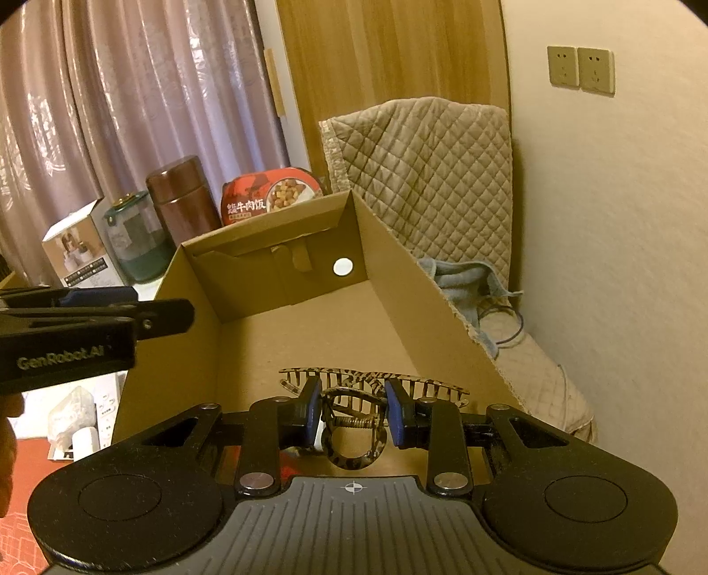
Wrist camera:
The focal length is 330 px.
I'd like the distance from the camera to the spotted brown hair clip seen at (x=354, y=398).
[A] 4.4 centimeters
[B] 7.6 centimeters
[C] 13.1 centimeters
Answer:
[C] 13.1 centimeters
What's the z-distance of the surface at (x=132, y=531) from the camera?
[A] 3.6 centimeters
[B] 12.3 centimeters
[C] 6.7 centimeters
Answer:
[A] 3.6 centimeters
i need the depth for the surface at (x=320, y=165)
[A] 242.5 centimeters
[B] 61.2 centimeters
[C] 482.9 centimeters
[D] 121.8 centimeters
Answer:
[B] 61.2 centimeters
